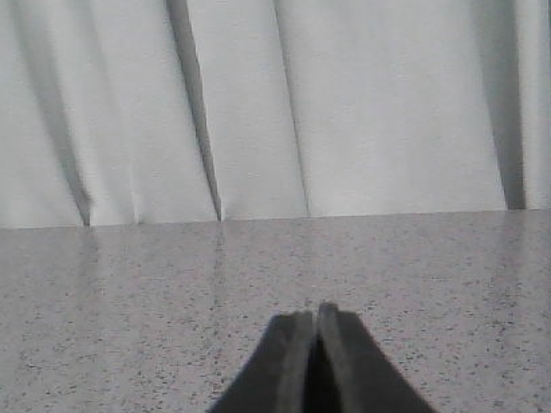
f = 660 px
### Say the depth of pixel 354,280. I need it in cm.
About 47.7 cm from the camera.

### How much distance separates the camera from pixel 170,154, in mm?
647 mm or so.

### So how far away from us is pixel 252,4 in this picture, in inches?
The depth is 23.2 in.

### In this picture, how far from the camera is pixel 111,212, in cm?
Looks like 68.5 cm.

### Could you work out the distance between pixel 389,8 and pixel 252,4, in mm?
Straight line: 122 mm.

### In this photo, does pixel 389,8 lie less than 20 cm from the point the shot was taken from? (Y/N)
N

